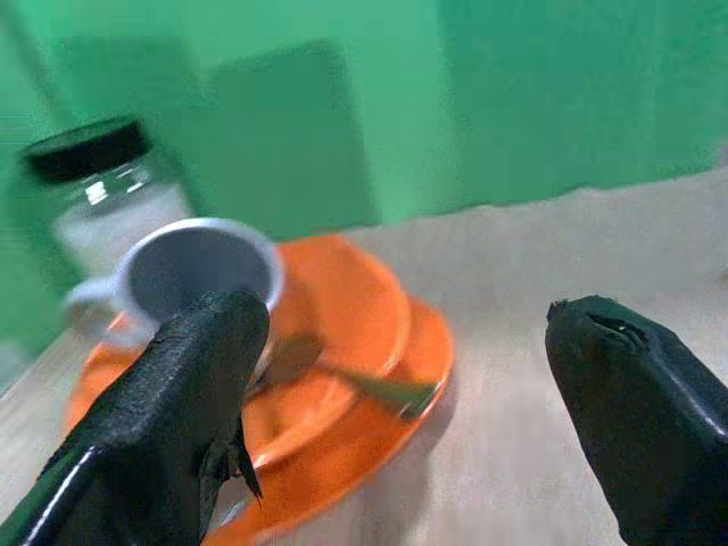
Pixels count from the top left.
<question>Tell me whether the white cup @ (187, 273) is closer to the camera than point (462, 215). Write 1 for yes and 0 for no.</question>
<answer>1</answer>
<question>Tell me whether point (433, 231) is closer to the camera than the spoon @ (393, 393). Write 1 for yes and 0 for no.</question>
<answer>0</answer>
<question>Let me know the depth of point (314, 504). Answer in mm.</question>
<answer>about 214 millimetres</answer>
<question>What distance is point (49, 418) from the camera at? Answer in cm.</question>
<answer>about 33.0 centimetres</answer>
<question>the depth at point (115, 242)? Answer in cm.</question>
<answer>about 36.4 centimetres</answer>
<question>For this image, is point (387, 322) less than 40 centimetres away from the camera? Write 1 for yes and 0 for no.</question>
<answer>1</answer>
